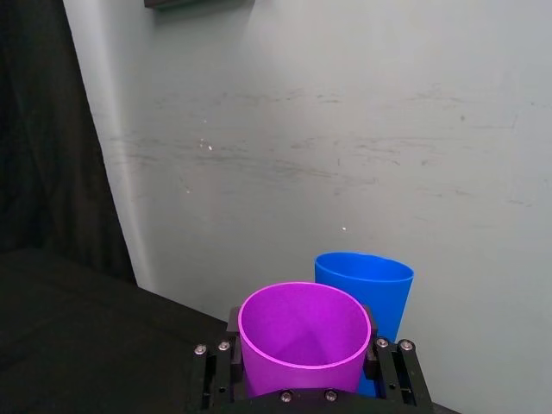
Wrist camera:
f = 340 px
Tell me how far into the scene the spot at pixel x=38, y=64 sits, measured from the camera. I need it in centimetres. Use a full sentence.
The spot at pixel x=38, y=64 lies at roughly 72.6 cm from the camera.
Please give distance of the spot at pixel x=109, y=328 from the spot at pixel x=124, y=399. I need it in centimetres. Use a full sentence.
The estimated distance from the spot at pixel x=124, y=399 to the spot at pixel x=109, y=328 is 13.5 cm.
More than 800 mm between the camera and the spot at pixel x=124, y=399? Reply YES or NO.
NO
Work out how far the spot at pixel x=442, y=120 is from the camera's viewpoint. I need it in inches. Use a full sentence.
The estimated depth of the spot at pixel x=442, y=120 from the camera is 20.3 in.
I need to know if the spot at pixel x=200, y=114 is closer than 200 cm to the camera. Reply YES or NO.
YES
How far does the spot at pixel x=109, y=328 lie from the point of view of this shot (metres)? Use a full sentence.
Seen from the camera, the spot at pixel x=109, y=328 lies at a depth of 0.449 m.
